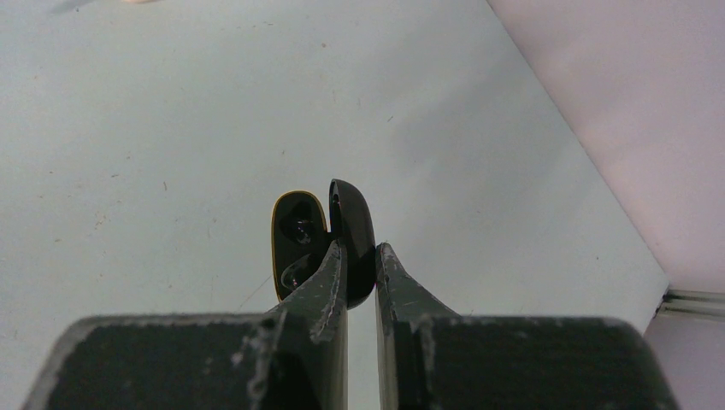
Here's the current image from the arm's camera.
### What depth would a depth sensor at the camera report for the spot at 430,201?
41.6 centimetres

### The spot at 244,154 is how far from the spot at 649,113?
47.4 centimetres

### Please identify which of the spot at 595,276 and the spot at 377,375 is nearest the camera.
the spot at 377,375

